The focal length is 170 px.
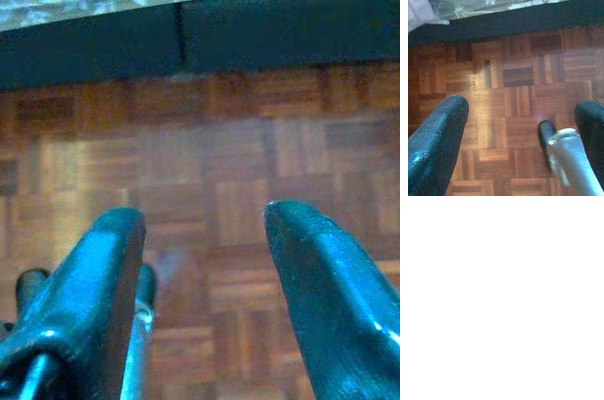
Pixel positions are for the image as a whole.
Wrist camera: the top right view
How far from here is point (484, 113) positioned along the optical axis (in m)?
0.683

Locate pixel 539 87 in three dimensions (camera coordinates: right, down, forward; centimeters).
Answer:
(13.2, -4.4, 65.9)

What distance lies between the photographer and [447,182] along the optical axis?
0.236 feet

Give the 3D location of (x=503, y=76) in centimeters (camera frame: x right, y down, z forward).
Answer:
(-0.9, -8.7, 67.7)

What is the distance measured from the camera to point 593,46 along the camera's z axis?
0.636 meters

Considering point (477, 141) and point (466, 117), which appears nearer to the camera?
point (466, 117)

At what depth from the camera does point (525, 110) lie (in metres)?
0.663

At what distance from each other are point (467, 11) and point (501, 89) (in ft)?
1.028

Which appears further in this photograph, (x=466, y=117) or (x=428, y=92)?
(x=428, y=92)

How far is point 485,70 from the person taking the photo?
68.6 centimetres

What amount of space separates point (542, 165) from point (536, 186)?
0.292 ft

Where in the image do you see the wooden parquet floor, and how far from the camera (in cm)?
(521, 81), 66.7 cm

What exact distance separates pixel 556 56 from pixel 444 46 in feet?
1.536

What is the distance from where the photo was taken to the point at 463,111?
96 mm

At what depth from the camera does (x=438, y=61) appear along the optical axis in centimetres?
71.1

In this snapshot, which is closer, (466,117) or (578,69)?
(466,117)

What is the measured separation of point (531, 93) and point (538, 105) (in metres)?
0.054

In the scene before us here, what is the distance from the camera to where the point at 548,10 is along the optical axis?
0.489 m
